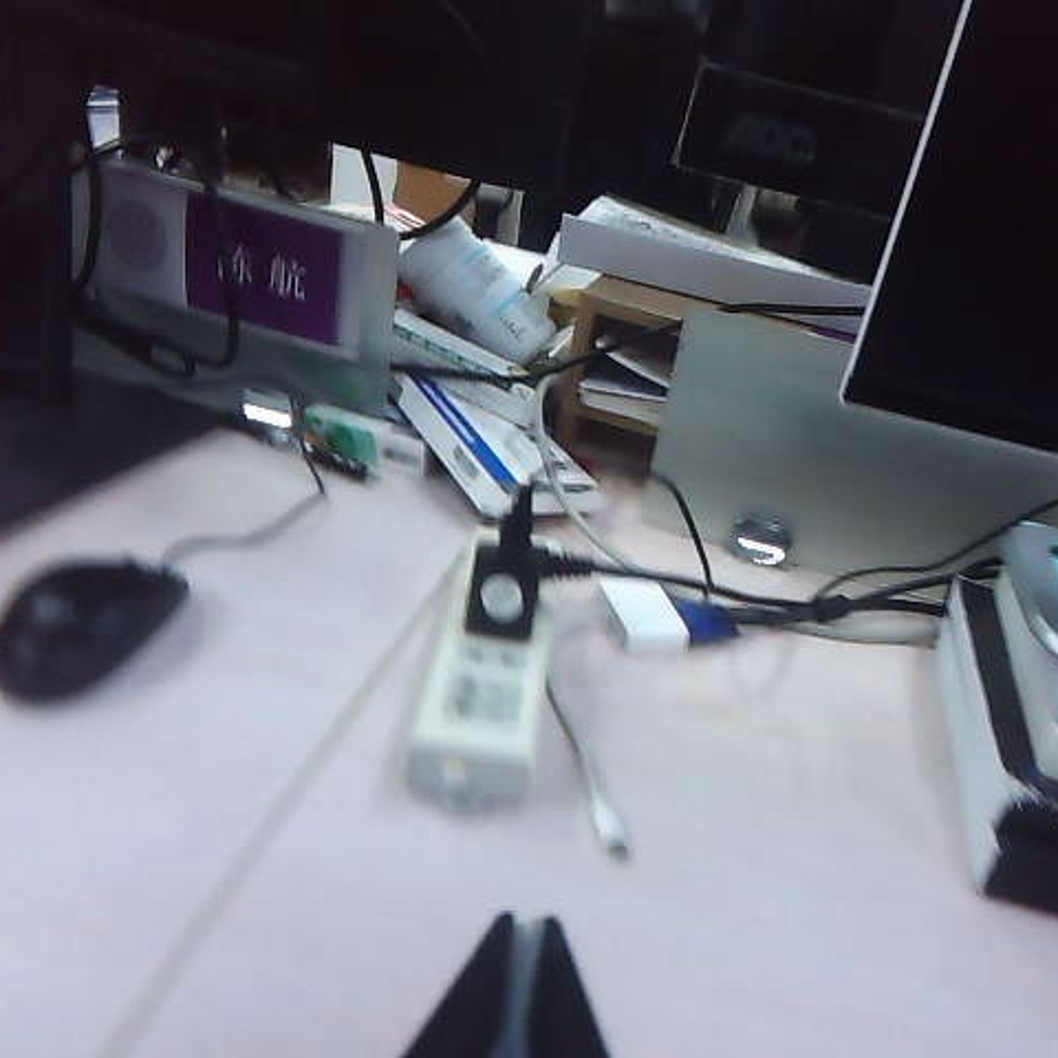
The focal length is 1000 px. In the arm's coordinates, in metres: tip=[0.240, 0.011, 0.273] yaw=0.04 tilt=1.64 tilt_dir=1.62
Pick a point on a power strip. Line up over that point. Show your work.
Power strip: at (477, 726)
Spot straight below the gripper: below the image
Error right in the image ≈ -0.029 m
Error up in the image ≈ 0.296 m
Image right, in the arm's axes = (cos(yaw), sin(yaw)) = (cos(0.04), sin(0.04)) = (0.999, 0.040)
Image up, in the arm's axes = (-sin(yaw), cos(yaw)) = (-0.040, 0.999)
Move = error right × image right + error up × image up = -0.029 × (0.999, 0.040) + 0.296 × (-0.040, 0.999) = (-0.041, 0.295) m
New position = tip + move = (0.240, 0.011) + (-0.041, 0.295) = (0.199, 0.306) m
Length of the move = √((-0.041)² + 0.295²) = 0.298 m
Lined up before moving (within 0.02 m)? 0.298 ≥ 0.02, so no
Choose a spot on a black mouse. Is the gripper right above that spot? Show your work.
Black mouse: at (80, 618)
Spot straight below the gripper: below the image
Error right in the image ≈ -0.217 m
Error up in the image ≈ 0.329 m
Image right, in the arm's axes = (cos(yaw), sin(yaw)) = (cos(0.04), sin(0.04)) = (0.999, 0.040)
Image up, in the arm's axes = (-sin(yaw), cos(yaw)) = (-0.040, 0.999)
Move = error right × image right + error up × image up = -0.217 × (0.999, 0.040) + 0.329 × (-0.040, 0.999) = (-0.230, 0.320) m
New position = tip + move = (0.240, 0.011) + (-0.230, 0.320) = (0.010, 0.331) m
Length of the move = √((-0.230)² + 0.320²) = 0.394 m
Lined up (within 0.02 m)? 0.394 ≥ 0.02, so no
